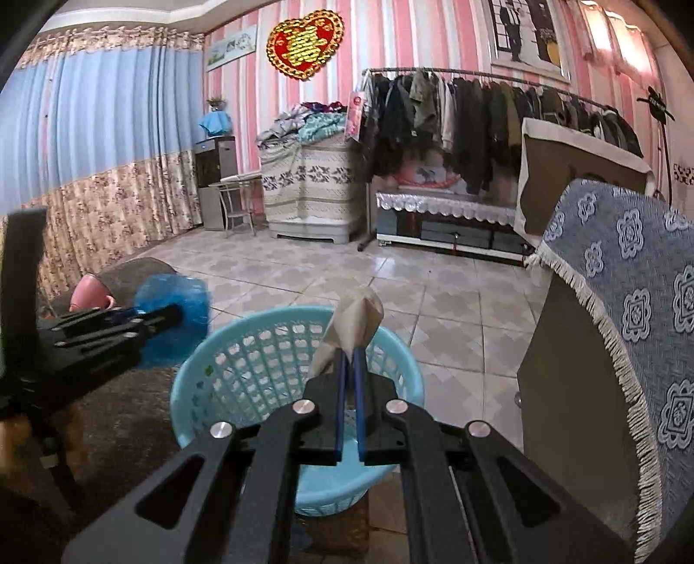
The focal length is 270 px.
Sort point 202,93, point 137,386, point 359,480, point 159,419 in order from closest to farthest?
point 359,480, point 159,419, point 137,386, point 202,93

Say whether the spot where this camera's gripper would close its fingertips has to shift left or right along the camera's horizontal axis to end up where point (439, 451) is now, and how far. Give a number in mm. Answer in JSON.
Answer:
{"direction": "right", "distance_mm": 22}

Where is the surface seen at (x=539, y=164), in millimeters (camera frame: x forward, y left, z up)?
(1110, -1086, 686)

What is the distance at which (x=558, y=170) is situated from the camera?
108.2cm

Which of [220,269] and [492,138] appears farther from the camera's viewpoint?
[220,269]

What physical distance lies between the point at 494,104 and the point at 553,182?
60.1 cm

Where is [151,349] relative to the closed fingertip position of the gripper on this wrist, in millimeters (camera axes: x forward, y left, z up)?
(32, 153, -13)

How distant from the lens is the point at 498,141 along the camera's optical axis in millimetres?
1268

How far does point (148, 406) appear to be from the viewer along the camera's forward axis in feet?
0.630

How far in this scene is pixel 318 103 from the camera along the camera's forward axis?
1864 millimetres

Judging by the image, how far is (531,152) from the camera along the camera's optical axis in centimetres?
110.2

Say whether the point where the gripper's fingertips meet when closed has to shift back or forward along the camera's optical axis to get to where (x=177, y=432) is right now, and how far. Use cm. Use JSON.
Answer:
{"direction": "forward", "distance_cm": 4.5}

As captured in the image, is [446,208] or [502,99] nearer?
[502,99]

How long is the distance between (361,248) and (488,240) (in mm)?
938

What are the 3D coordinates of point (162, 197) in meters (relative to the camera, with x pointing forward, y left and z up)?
(2.264, 1.995, 0.944)

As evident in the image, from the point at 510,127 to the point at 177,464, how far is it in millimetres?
1829

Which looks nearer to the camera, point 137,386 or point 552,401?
point 137,386

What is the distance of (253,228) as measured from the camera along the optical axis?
254.5cm

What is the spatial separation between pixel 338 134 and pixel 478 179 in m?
0.992

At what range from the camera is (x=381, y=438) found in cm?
6.7

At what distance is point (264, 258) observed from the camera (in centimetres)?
188.0

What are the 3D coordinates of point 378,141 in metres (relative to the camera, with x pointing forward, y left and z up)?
(1.544, -0.193, 0.929)

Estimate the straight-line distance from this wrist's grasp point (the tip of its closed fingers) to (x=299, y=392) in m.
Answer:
0.311

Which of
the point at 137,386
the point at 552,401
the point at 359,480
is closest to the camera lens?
the point at 359,480

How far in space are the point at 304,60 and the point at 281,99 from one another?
464 mm

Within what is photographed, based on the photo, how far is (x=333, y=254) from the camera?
6.185 feet

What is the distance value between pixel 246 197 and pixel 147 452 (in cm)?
273.9
